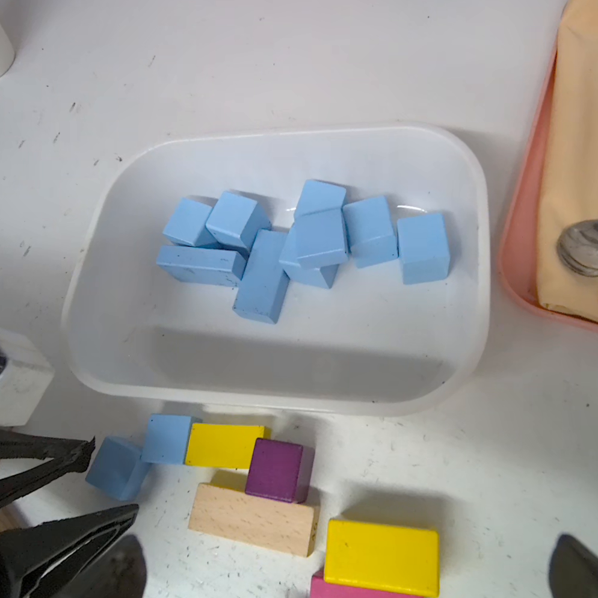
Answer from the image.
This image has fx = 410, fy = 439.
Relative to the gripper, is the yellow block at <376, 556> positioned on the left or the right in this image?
Right.
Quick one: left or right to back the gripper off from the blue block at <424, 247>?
Left.
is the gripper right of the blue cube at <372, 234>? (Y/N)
N.
